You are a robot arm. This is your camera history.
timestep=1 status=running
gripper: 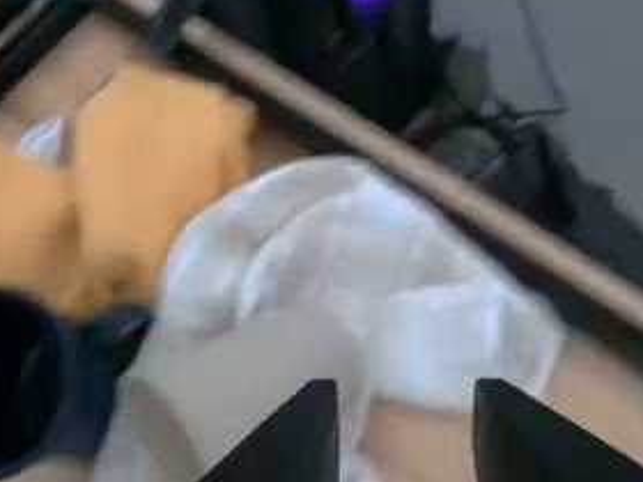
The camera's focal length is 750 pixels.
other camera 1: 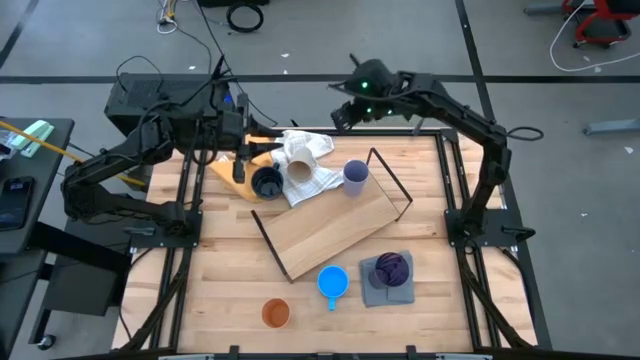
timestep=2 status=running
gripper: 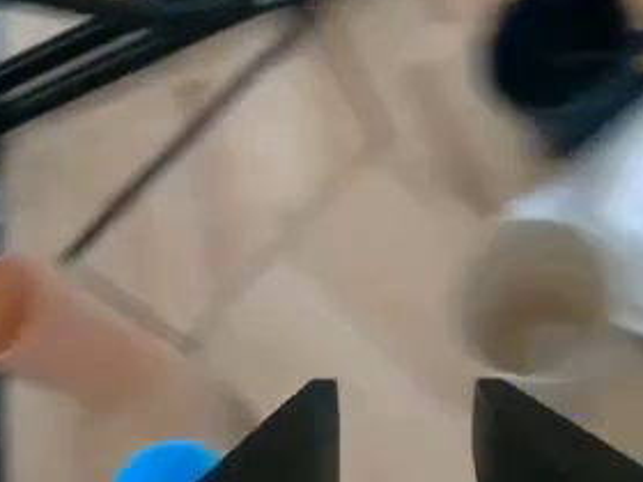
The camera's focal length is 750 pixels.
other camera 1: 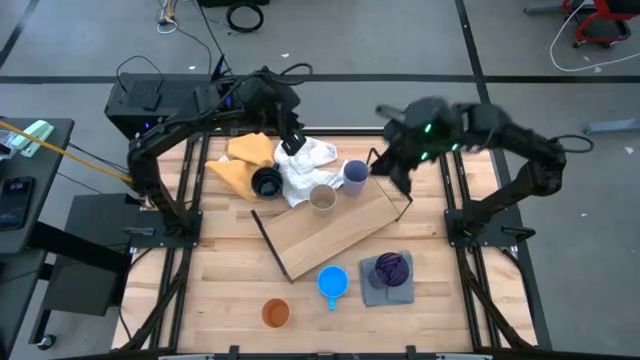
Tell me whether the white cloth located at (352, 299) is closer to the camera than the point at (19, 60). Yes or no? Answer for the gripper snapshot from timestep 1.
yes
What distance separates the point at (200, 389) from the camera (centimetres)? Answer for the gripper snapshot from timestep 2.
55.7 cm
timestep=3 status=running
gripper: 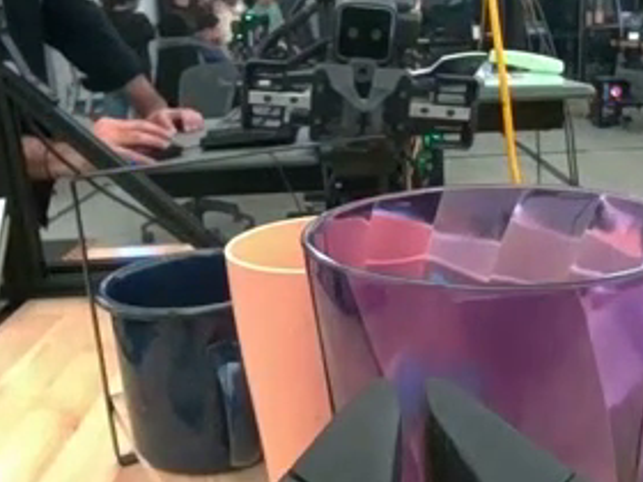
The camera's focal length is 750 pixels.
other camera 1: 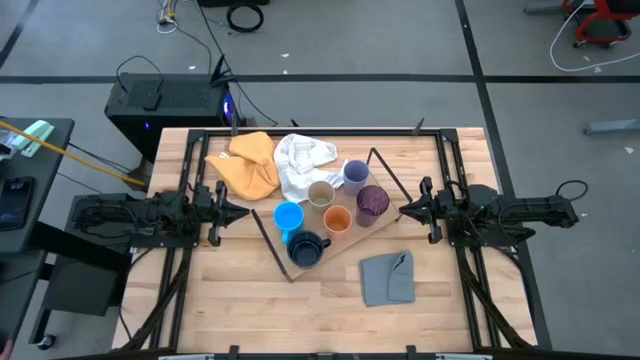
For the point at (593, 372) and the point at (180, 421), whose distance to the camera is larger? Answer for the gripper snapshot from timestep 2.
the point at (180, 421)
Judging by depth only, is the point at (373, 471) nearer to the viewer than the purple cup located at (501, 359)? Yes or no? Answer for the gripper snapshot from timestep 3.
yes
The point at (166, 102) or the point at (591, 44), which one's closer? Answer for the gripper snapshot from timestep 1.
the point at (166, 102)
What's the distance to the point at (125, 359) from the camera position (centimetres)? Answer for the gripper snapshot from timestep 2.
56.0 cm
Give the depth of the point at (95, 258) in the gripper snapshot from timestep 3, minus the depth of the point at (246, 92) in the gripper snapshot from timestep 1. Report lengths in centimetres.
30.7 cm
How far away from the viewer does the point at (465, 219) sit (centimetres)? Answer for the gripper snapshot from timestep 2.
49.4 cm
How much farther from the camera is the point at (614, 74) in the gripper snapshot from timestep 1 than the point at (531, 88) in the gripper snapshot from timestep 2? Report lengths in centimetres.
98.1 cm
